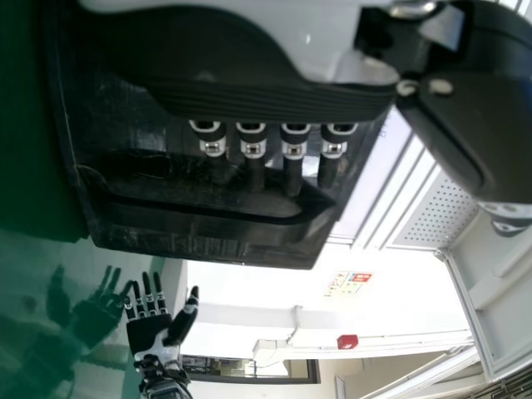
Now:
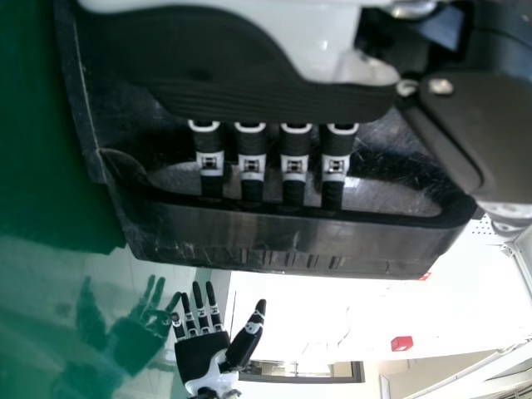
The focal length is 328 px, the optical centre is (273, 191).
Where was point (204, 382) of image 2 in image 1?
[150, 352]
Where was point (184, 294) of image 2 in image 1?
[136, 282]
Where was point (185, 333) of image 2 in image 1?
[136, 315]
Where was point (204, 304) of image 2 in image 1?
[151, 291]
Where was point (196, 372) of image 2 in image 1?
[143, 345]
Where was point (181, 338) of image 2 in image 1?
[132, 319]
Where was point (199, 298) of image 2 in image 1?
[147, 286]
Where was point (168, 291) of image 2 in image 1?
[122, 279]
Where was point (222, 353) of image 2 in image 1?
[165, 331]
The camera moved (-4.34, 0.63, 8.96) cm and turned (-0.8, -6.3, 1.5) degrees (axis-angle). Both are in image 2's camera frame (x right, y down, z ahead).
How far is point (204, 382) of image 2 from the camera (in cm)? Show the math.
In image 1: (150, 352)
Lens distortion: too large to triangulate
Estimated depth: about 32.7 cm
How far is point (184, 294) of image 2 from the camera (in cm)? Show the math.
In image 1: (136, 282)
Lens distortion: too large to triangulate
Estimated depth: about 45.2 cm
